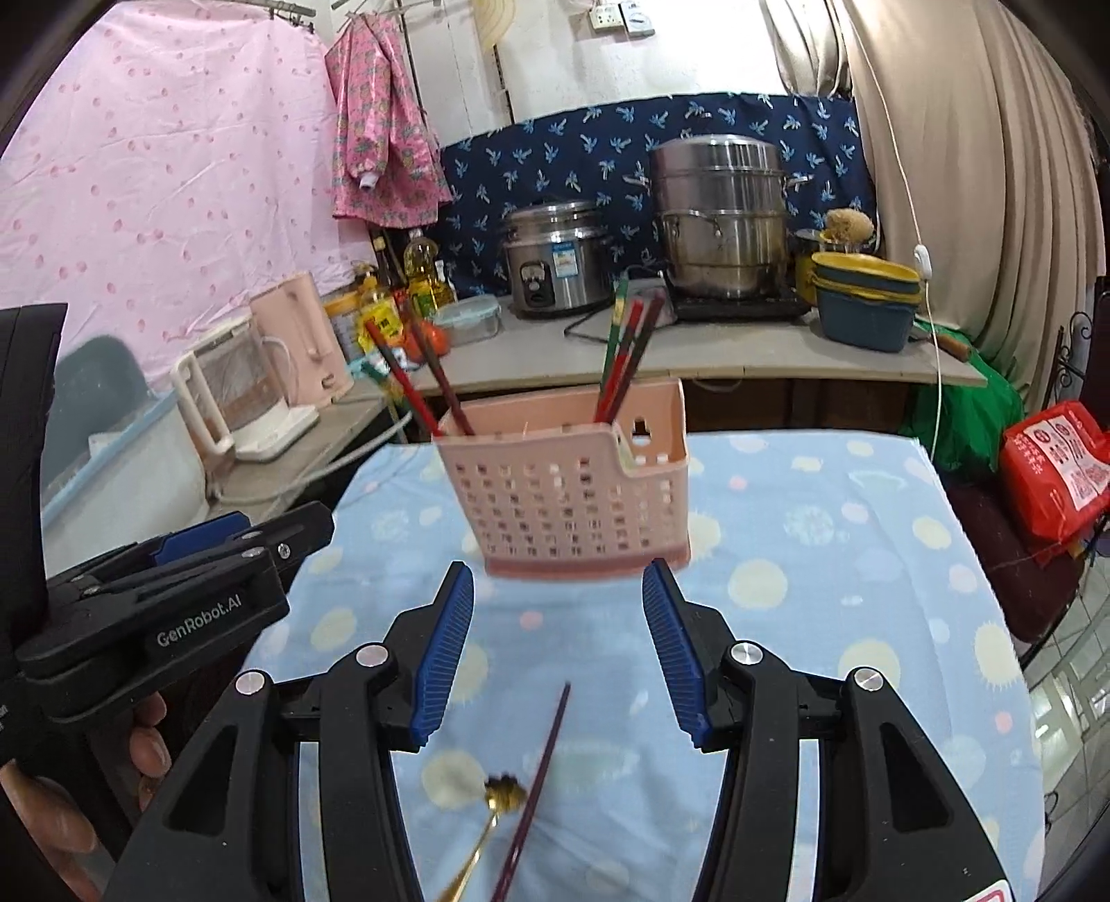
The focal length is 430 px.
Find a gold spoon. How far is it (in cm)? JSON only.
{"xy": [506, 794], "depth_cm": 21.3}
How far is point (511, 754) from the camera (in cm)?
24.1
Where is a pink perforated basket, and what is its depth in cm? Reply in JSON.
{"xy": [560, 496], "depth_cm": 32.0}
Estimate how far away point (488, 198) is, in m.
1.04
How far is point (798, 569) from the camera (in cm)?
31.7
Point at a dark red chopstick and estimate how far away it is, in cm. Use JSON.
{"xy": [545, 762], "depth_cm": 23.1}
